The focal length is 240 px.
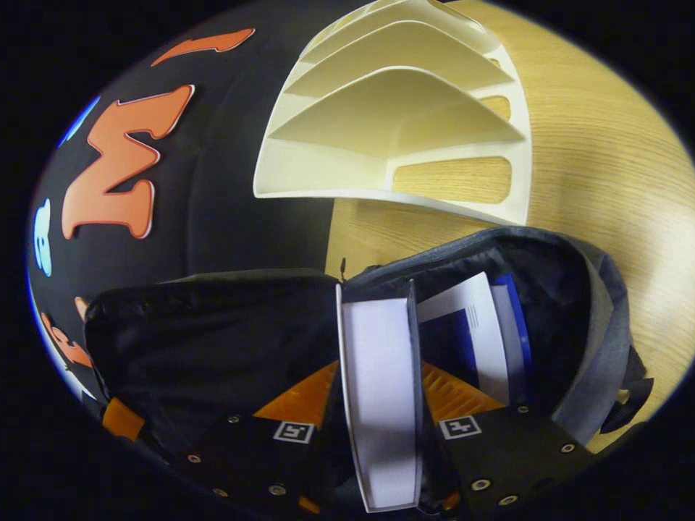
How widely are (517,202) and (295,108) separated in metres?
0.279

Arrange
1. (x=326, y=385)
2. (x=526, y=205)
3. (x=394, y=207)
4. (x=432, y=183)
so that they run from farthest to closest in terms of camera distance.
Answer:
(x=394, y=207)
(x=432, y=183)
(x=526, y=205)
(x=326, y=385)

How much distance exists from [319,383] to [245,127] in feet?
1.609

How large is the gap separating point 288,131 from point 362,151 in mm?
107

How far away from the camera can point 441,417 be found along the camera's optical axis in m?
0.065

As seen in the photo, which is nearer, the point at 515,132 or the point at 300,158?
the point at 515,132

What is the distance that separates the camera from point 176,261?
1.187 ft

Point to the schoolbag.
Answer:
(583, 304)

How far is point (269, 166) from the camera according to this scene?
9.65 inches

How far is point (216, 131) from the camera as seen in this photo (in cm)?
32.4

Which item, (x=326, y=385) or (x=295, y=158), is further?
(x=295, y=158)

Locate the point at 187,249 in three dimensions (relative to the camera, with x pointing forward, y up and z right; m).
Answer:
(0.371, 0.027, -0.313)

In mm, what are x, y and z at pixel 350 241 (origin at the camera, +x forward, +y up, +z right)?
(435, 41, 5)

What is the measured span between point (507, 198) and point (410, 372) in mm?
172

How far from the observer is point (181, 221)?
351 millimetres

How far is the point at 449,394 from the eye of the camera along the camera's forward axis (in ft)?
0.275

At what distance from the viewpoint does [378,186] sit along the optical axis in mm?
321

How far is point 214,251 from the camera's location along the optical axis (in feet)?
1.337
